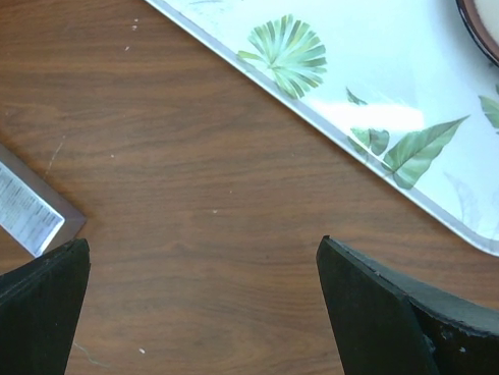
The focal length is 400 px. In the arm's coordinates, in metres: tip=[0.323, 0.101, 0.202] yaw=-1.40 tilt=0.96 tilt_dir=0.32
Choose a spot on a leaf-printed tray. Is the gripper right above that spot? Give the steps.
Leaf-printed tray: pixel (354, 35)
Spot straight below the gripper: (253, 235)
Gap right in the image ≈ 0.083 m
Gap up in the image ≈ 0.157 m
Image right, in the arm's axes = (cos(yaw), sin(yaw)) = (cos(-1.40), sin(-1.40)) = (0.170, -0.985)
Image up, in the arm's axes = (-sin(yaw), cos(yaw)) = (0.985, 0.170)
Move = gap right × image right + gap up × image up = 0.083 × (0.170, -0.985) + 0.157 × (0.985, 0.170) = (0.169, -0.055) m
New position = tip + move = (0.323, 0.101) + (0.169, -0.055) = (0.492, 0.046) m
Length of the move = √(0.169² + (-0.055)²) = 0.178 m
Lined up (within 0.02 m)? 0.178 ≥ 0.02, so no
